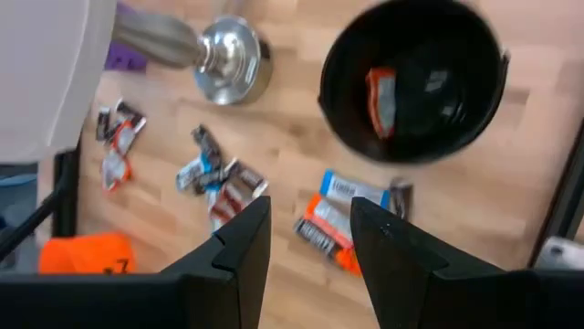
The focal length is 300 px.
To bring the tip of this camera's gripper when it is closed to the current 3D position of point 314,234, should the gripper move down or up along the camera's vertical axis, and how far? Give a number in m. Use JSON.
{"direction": "down", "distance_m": 0.082}

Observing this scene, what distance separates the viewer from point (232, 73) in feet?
1.39

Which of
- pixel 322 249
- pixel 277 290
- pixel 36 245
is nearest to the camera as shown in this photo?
pixel 322 249

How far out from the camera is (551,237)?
11.54 inches

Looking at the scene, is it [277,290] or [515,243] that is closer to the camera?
[515,243]

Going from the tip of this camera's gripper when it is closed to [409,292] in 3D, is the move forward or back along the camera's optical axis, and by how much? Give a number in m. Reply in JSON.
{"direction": "back", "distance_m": 0.042}

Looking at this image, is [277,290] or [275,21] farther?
[277,290]

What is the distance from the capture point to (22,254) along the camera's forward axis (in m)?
0.81

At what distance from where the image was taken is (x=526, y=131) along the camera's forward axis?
31.1 cm

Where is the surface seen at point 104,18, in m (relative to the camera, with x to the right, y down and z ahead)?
(-0.109, -0.084, 0.171)

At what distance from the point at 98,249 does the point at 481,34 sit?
0.69 metres

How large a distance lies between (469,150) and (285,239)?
0.28 meters

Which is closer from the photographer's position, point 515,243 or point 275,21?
point 515,243

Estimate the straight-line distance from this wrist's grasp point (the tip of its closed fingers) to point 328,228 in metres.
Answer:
0.31

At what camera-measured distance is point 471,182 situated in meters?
0.34

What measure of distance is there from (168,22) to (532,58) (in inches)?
15.26

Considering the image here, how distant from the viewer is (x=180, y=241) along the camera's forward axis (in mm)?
563

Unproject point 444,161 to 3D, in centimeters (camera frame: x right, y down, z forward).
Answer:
(18.1, -0.2, 34.8)

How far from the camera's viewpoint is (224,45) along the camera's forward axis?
41.1cm

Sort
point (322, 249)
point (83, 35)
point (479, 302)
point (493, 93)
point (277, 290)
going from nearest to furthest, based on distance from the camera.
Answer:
point (479, 302), point (83, 35), point (493, 93), point (322, 249), point (277, 290)

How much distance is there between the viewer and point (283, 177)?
1.473 ft

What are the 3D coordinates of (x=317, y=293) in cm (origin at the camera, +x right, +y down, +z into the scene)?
(3.8, 19.4, 43.9)

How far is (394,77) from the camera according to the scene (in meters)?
0.35

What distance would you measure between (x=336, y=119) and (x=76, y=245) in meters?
0.55

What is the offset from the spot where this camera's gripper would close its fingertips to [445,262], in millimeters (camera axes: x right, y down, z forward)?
(22, 2, -47)

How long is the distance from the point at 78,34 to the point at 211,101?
13.18 inches
